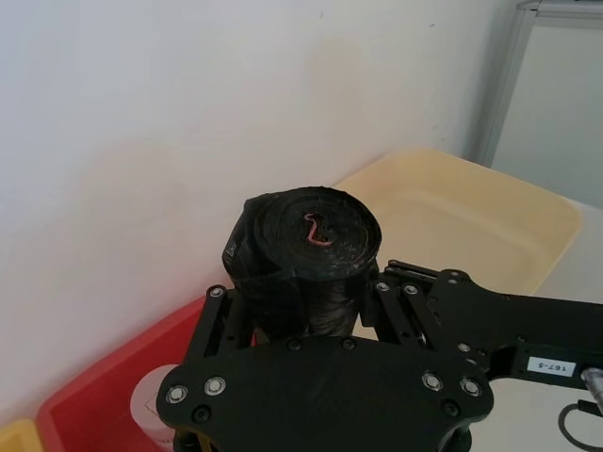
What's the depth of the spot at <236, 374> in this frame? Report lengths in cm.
11 cm
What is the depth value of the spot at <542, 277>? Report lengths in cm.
48 cm
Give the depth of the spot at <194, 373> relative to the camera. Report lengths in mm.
114 mm
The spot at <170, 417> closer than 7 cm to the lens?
Nope
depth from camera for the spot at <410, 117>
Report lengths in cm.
65 cm
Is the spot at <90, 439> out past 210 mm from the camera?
Yep
